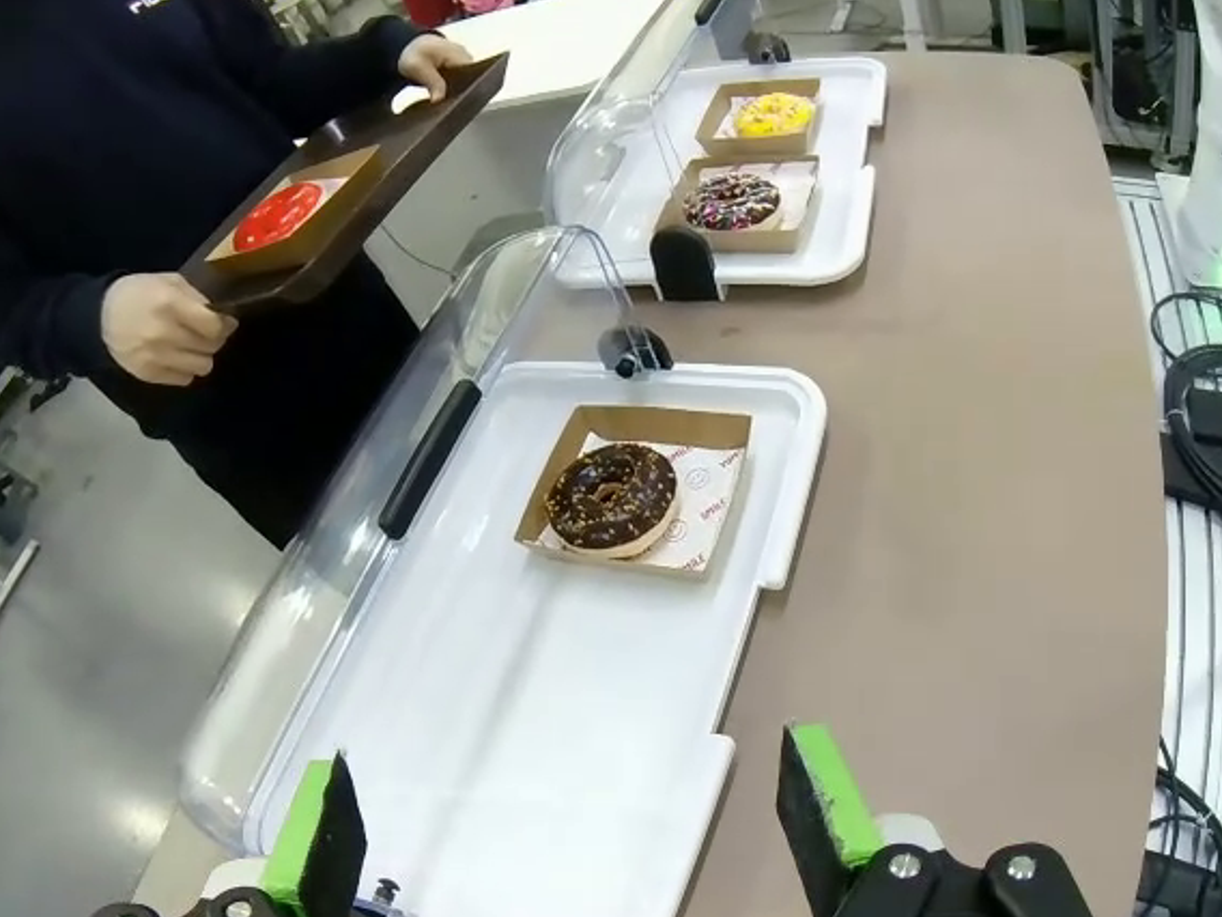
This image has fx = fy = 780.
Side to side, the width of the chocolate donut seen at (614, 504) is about 9.5 cm.
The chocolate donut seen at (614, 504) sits 51.6 cm from the camera.
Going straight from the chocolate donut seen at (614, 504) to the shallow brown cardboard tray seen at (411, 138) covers 35.5 cm.
